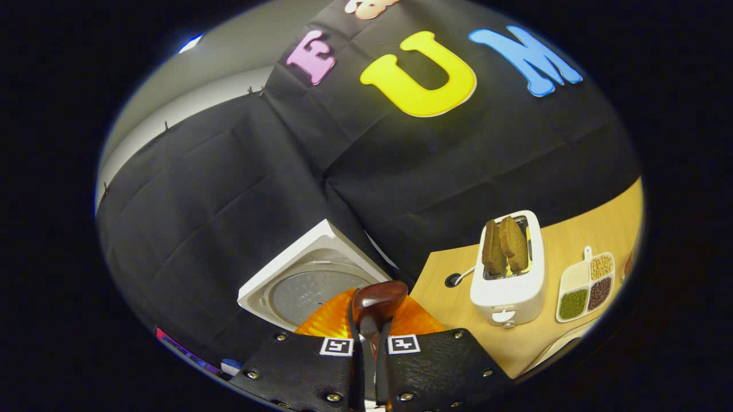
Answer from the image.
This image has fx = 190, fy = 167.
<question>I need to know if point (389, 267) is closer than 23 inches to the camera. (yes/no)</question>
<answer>No.</answer>
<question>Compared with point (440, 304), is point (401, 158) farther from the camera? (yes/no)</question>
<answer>Yes.</answer>
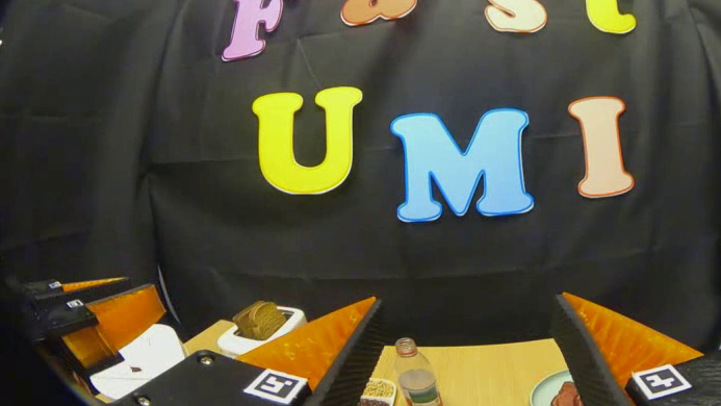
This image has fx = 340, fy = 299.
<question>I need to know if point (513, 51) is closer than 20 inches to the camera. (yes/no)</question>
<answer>No.</answer>
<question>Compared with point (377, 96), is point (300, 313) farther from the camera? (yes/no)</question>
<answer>No.</answer>
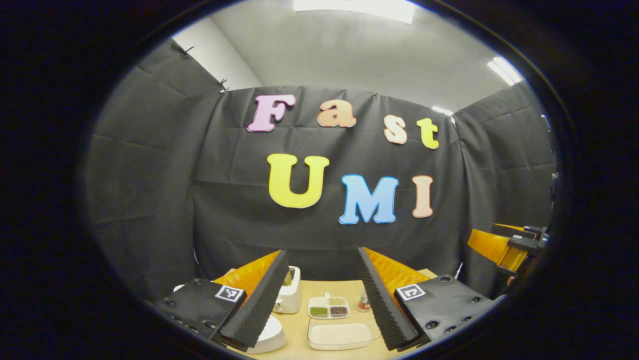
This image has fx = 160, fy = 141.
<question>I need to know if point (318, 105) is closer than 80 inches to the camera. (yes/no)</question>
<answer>Yes.</answer>
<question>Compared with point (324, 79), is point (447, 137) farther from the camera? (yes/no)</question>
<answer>No.</answer>
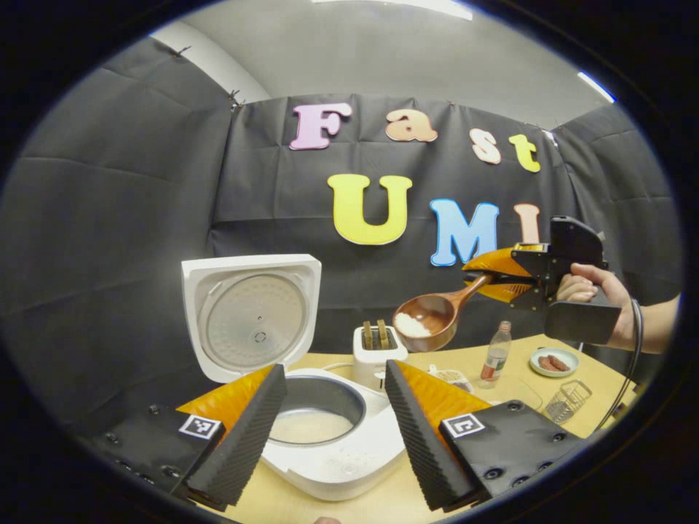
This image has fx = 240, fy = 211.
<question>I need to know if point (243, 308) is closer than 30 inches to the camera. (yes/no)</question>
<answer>Yes.</answer>
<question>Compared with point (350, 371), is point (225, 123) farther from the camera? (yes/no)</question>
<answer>Yes.</answer>
